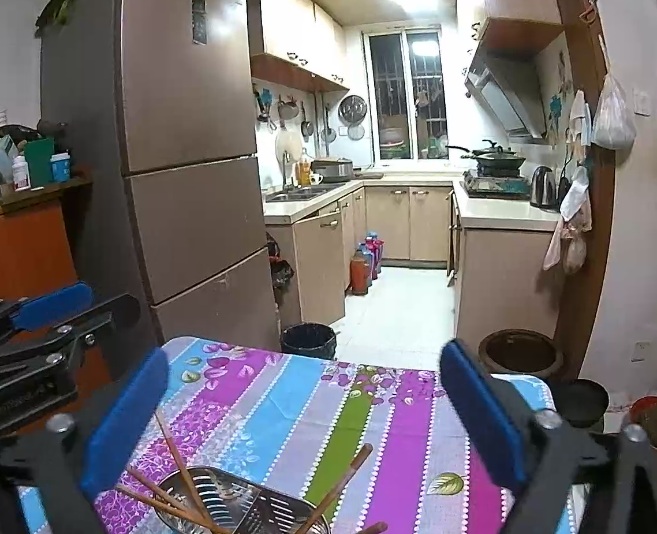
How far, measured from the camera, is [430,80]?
299.0 cm

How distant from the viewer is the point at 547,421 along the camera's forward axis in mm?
73

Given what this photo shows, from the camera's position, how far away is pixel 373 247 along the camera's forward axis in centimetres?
285.1

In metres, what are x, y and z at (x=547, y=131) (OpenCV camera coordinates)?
(1.232, -0.728, 1.590)

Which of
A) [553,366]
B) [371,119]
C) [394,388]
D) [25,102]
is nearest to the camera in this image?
[394,388]

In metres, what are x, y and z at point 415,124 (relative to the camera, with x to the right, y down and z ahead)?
(0.870, -1.372, 3.195)

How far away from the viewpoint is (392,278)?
2.928m

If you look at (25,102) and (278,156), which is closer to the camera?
(25,102)

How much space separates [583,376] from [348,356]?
4.024ft

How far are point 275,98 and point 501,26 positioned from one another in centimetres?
181.6

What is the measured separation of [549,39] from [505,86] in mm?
451

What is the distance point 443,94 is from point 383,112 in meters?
0.638

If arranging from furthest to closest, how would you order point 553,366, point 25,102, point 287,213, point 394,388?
1. point 287,213
2. point 553,366
3. point 25,102
4. point 394,388

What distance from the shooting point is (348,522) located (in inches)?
13.00

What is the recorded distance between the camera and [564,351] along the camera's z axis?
1328mm

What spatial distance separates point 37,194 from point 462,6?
2570mm

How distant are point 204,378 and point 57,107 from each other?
101.0 centimetres

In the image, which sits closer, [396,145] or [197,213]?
[197,213]

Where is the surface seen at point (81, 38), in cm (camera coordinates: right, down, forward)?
(-71.8, -67.1, 68.7)

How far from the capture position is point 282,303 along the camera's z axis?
73.39 inches

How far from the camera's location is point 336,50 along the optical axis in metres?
2.711

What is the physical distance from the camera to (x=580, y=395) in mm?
1086

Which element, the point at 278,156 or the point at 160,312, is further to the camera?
the point at 278,156
